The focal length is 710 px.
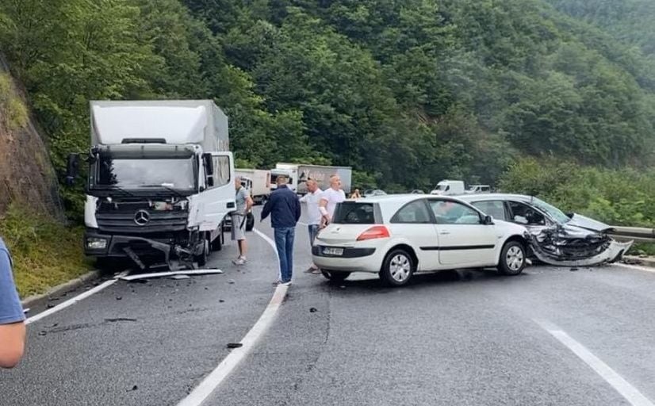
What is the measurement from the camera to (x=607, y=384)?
5957 millimetres

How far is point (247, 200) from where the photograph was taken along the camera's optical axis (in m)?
16.4

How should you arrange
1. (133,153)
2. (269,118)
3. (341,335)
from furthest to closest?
(269,118), (133,153), (341,335)

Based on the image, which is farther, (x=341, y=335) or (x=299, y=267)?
(x=299, y=267)

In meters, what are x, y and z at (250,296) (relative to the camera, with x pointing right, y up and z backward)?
(-1.19, -1.45, -11.15)

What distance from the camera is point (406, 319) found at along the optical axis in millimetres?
8953

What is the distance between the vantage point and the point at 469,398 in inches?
220

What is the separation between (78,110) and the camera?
19.8 m

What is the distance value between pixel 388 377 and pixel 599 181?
2260cm

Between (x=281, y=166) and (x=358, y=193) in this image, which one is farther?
(x=281, y=166)

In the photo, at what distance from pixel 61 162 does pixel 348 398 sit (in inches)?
599

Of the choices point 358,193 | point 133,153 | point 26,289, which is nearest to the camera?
point 26,289

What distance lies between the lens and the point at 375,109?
78.0m

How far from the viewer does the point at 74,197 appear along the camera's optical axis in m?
18.5

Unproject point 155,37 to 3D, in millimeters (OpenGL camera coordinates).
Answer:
(-13367, 12873, -55594)

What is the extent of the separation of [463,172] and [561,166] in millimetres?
45304

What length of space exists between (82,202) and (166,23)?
45521 millimetres

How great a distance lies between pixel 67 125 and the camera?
19.2 m

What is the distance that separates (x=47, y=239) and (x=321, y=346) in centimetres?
956

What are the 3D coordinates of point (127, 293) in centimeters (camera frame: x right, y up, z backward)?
(-327, -148, -1167)

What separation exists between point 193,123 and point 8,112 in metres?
4.52

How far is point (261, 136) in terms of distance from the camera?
6744 cm

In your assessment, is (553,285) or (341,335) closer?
(341,335)
